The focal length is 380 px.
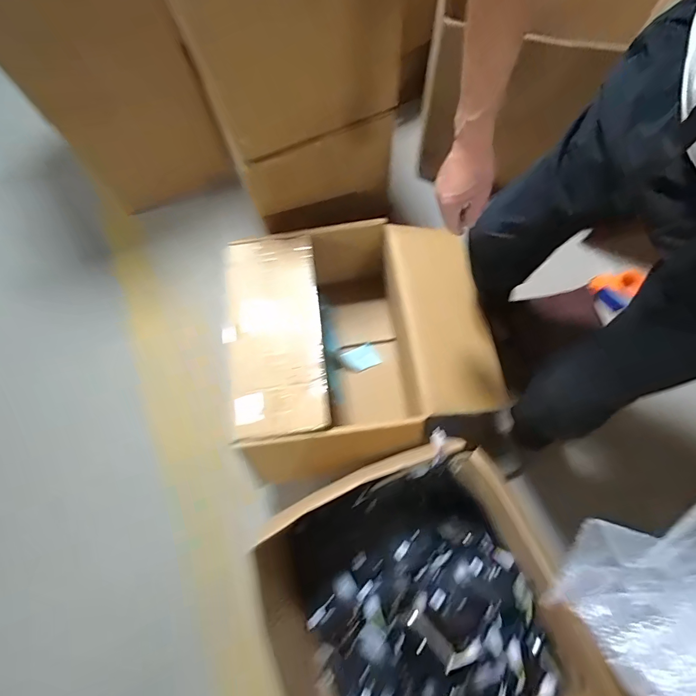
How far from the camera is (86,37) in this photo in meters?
1.076

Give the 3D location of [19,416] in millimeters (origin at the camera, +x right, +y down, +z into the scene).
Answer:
(-897, 187, 1041)

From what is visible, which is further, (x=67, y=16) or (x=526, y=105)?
(x=526, y=105)

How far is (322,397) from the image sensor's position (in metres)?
0.842

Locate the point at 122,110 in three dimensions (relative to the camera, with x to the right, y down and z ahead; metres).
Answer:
(-0.819, -0.863, 1.384)

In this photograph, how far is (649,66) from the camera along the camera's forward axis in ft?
1.539

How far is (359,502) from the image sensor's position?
0.909 meters

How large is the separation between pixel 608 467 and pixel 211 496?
3.555 ft

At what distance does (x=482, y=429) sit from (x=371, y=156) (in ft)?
2.755

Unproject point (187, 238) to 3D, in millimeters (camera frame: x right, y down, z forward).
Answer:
(-694, -470, 1645)

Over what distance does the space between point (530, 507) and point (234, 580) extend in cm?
80.6

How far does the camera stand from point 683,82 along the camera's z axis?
0.456 metres

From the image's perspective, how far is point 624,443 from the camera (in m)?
0.974

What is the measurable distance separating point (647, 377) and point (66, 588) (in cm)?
136.6

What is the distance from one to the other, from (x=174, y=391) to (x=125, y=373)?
0.141m

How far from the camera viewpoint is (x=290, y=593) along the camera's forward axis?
978 millimetres

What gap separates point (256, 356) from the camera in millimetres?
891

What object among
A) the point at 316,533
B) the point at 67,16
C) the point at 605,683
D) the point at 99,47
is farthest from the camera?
the point at 99,47

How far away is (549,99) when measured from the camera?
117.4 cm

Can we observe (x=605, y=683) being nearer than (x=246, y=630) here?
Yes

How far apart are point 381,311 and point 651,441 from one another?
78.1cm

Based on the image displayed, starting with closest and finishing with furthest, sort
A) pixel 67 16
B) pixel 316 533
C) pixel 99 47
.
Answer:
pixel 316 533, pixel 67 16, pixel 99 47
